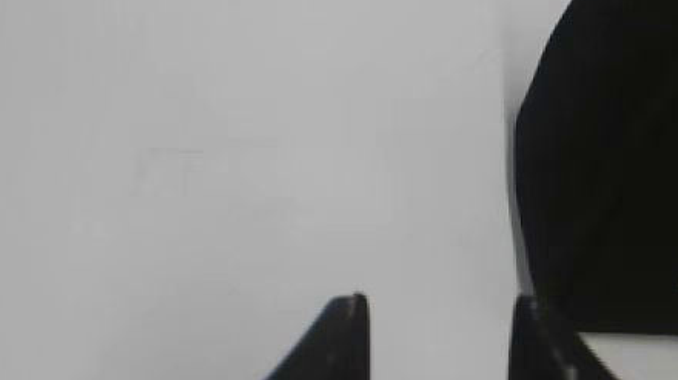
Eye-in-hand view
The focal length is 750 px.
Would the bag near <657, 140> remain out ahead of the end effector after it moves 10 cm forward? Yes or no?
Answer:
Yes.
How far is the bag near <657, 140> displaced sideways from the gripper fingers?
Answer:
4 in to the right.
